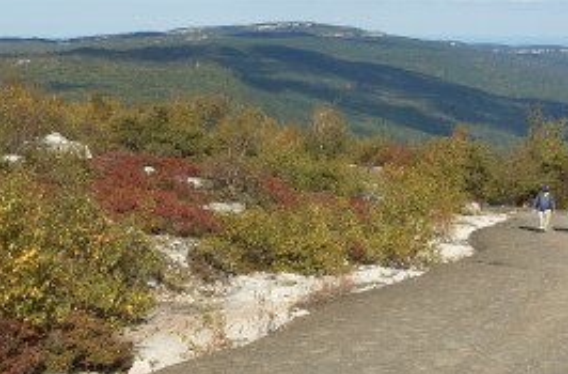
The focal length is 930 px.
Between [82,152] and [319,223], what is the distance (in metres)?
10.8

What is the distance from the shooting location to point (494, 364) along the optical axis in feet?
37.9

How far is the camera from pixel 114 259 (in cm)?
1478

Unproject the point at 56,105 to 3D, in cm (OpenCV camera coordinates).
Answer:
(-1010, -354, 4381)

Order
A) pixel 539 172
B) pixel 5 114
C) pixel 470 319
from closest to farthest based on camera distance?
pixel 470 319, pixel 5 114, pixel 539 172

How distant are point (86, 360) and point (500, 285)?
9202 mm

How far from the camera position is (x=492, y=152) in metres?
49.9

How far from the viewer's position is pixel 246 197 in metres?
26.2

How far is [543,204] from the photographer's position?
3069cm

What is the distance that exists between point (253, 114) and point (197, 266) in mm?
32889

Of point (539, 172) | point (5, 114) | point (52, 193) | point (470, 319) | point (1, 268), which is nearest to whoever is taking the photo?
point (1, 268)

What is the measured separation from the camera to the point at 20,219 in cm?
1269

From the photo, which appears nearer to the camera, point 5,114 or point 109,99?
point 5,114

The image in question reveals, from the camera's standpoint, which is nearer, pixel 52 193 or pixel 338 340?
pixel 338 340

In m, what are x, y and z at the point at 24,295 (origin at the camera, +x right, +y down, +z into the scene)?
(-3.23, 1.38, 12.04)

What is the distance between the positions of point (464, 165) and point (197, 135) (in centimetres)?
1545

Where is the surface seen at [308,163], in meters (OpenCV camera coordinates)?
(0.93, -0.84, 34.70)

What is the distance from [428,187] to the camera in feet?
92.9

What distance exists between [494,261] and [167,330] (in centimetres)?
1029

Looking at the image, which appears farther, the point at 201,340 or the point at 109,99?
the point at 109,99

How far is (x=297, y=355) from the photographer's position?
12.1 metres

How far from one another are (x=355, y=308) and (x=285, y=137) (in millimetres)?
32445

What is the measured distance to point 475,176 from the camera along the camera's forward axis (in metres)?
47.7
